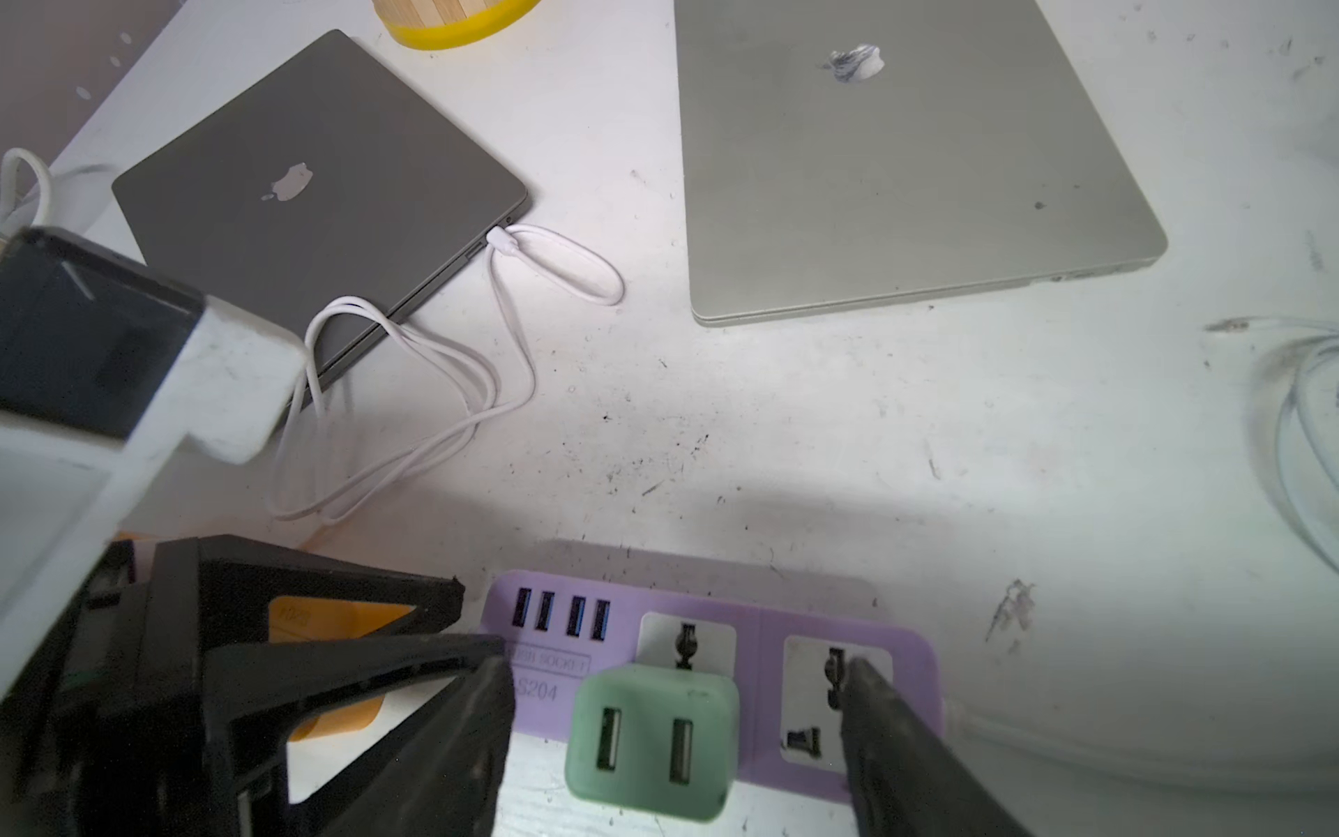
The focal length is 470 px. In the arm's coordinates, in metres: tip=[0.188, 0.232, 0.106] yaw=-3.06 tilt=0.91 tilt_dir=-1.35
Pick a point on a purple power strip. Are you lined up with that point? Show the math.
Purple power strip: pixel (724, 613)
Spot straight below the gripper: (690, 675)
Gap right in the picture ≈ 0.006 m
Gap up in the picture ≈ 0.017 m
Picture right, in the arm's axes = (cos(yaw), sin(yaw)) = (cos(-3.06), sin(-3.06)) = (-0.997, -0.082)
Picture up, in the arm's axes = (-sin(yaw), cos(yaw)) = (0.082, -0.997)
Move = gap right × picture right + gap up × picture up = 0.006 × (-0.997, -0.082) + 0.017 × (0.082, -0.997) = (-0.005, -0.017) m
Goal = tip + move = (0.188, 0.232) + (-0.005, -0.017) = (0.183, 0.215) m
Length of the move = √((-0.005)² + (-0.017)²) = 0.018 m
Lined up (within 0.02 m)? 0.018 < 0.02, so yes
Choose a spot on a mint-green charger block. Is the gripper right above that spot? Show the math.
Mint-green charger block: pixel (653, 740)
Spot straight below the gripper: (690, 675)
Gap right in the picture ≈ -0.010 m
Gap up in the picture ≈ -0.013 m
Picture right, in the arm's axes = (cos(yaw), sin(yaw)) = (cos(-3.06), sin(-3.06)) = (-0.997, -0.082)
Picture up, in the arm's axes = (-sin(yaw), cos(yaw)) = (0.082, -0.997)
Move = gap right × picture right + gap up × picture up = -0.010 × (-0.997, -0.082) + (-0.013) × (0.082, -0.997) = (0.009, 0.014) m
Goal = tip + move = (0.188, 0.232) + (0.009, 0.014) = (0.197, 0.246) m
Length of the move = √(0.009² + 0.014²) = 0.017 m
Lined up (within 0.02 m)? 0.017 < 0.02, so yes
